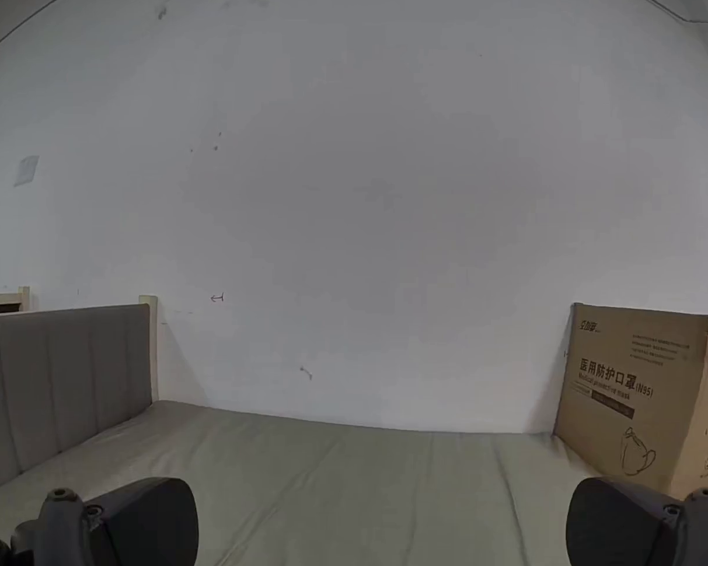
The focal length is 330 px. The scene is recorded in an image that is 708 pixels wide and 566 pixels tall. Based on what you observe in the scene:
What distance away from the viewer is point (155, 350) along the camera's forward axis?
1087 mm

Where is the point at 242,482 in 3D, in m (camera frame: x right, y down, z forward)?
(-0.259, 0.434, 0.624)

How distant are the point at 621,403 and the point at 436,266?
0.711 metres

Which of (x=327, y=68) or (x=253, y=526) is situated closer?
(x=253, y=526)

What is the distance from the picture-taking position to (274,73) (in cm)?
110.6

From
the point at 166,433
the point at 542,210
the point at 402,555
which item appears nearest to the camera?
the point at 402,555

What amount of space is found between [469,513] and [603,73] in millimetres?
1735

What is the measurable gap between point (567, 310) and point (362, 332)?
73.6cm

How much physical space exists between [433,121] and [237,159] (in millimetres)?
691

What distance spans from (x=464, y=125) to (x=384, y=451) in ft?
3.613

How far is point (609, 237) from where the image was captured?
100.2cm

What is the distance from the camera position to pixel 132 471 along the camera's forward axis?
22.72 inches

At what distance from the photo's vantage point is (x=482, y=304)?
1.042 meters

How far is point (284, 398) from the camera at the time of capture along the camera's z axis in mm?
1066

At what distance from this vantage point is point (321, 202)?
1.080 metres

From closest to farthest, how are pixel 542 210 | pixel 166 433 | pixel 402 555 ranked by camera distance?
pixel 402 555 → pixel 166 433 → pixel 542 210

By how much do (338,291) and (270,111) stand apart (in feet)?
2.317

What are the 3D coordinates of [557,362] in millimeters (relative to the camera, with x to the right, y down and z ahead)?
(731, 269, 1019)

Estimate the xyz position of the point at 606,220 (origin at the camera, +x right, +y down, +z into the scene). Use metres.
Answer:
(0.935, -0.267, 1.004)

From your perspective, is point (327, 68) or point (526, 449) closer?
point (526, 449)

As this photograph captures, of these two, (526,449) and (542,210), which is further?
(542,210)

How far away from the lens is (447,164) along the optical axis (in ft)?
3.475

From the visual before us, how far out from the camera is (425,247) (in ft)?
3.471
